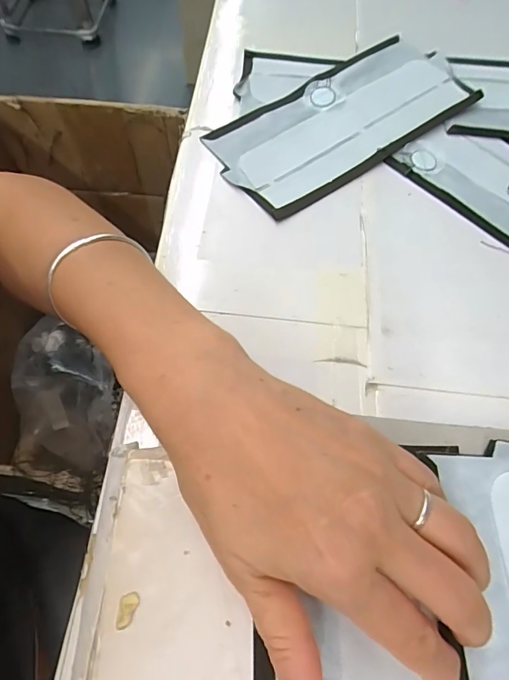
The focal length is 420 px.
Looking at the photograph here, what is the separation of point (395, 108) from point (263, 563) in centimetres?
36.9

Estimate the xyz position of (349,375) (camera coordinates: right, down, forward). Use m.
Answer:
(0.061, 0.023, 0.271)

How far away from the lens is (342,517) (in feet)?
0.512

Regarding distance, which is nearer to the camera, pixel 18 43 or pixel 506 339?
pixel 506 339

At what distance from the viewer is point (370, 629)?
0.509ft

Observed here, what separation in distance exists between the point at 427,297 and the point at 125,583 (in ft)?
0.826

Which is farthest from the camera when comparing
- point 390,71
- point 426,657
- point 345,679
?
point 390,71

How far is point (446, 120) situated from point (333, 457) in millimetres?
335

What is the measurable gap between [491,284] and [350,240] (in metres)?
0.106

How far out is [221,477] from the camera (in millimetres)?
165

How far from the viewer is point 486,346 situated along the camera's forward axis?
11.05 inches

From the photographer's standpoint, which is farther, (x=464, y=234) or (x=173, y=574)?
(x=464, y=234)

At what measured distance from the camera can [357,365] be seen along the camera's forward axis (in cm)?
27.3

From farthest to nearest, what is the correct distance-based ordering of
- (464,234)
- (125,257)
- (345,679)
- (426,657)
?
1. (464,234)
2. (125,257)
3. (345,679)
4. (426,657)

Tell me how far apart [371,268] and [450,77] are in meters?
0.218

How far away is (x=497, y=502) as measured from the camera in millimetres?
212

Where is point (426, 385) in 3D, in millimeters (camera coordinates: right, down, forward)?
(110, 29, 269)

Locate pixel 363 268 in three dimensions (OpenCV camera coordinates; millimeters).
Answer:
(79, -52, 305)

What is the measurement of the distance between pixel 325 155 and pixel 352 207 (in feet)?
0.173

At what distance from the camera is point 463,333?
11.21 inches

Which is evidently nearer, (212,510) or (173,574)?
(212,510)

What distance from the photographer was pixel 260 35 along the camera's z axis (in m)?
0.590

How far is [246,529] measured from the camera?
0.157 metres
